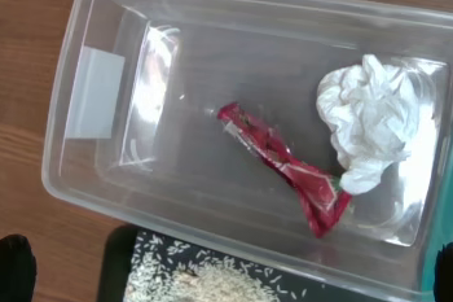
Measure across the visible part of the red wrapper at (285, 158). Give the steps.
Physical span ~ 12.5 cm
Endpoints: (243, 108), (338, 221)
Span in pixels = sqrt((338 - 243)**2 + (221 - 108)**2) = 148 px
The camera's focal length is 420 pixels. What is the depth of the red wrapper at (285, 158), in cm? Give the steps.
Depth = focal length * physical span / span in pixels = 420 * 12.5 / 148 = 35.5 cm
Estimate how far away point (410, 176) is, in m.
0.35
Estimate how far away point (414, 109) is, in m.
0.32
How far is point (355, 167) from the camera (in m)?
0.32
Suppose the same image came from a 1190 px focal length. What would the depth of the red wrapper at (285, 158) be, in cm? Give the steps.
Depth = focal length * physical span / span in pixels = 1190 * 12.5 / 148 = 100.5 cm
